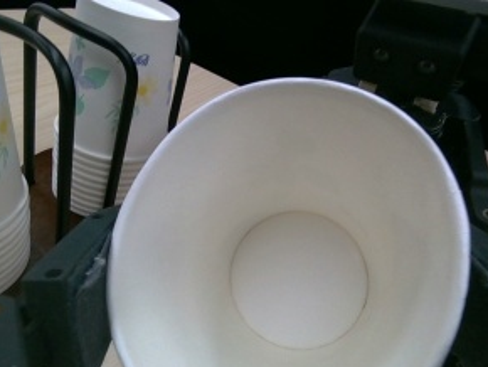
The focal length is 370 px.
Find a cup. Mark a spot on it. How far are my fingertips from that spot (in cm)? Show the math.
Where the fingertips would meet: pixel (265, 223), depth ≈ 11.2 cm
Cup: pixel (297, 253), depth ≈ 10.8 cm
Forward = object depth - fingertip depth = 10.8 - 11.2 = -0.4 cm
Right of the fingertips ≈ 0.9 cm
Down from the fingertips ≈ 0.9 cm
Distance = √(forward² + right² + down²) = √((-0.4)² + 0.9² + 0.9²) = 1.3 cm
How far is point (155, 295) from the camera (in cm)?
8.1
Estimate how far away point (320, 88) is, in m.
0.076
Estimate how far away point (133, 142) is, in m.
0.214
